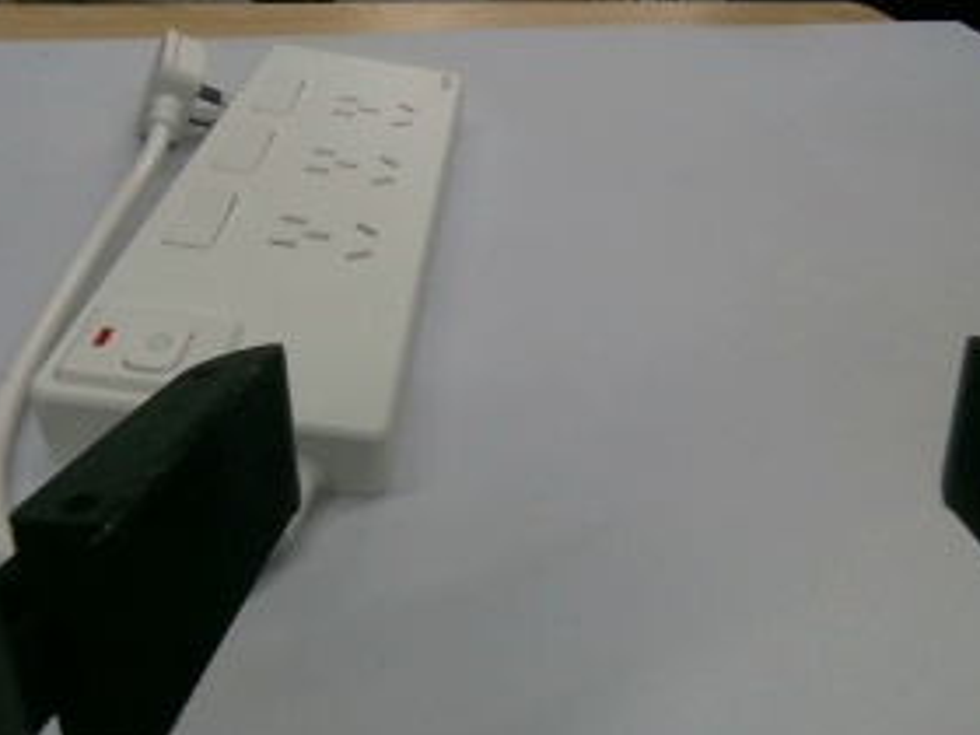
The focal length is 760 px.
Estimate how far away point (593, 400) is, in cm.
24.3
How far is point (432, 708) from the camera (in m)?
0.17
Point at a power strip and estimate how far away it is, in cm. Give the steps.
Location: (278, 253)
Edge pixels: (132, 243), (420, 300)
Span in pixels = √((420 - 132)² + (300 - 243)²) = 294 px
Actual span ≈ 8.6 cm
Depth = focal length × actual span / span in pixels = 760 × 8.6 / 294 = 22.2 cm
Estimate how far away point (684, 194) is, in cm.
35.0
